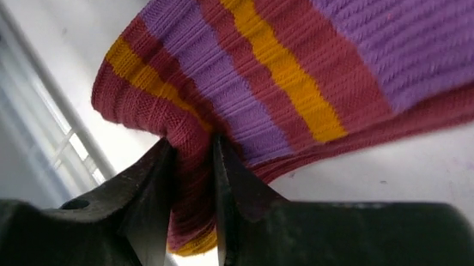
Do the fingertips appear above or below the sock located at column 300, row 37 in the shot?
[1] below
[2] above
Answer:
1
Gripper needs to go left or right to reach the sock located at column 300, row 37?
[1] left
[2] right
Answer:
2
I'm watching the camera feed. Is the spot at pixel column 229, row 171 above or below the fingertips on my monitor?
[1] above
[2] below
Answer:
2
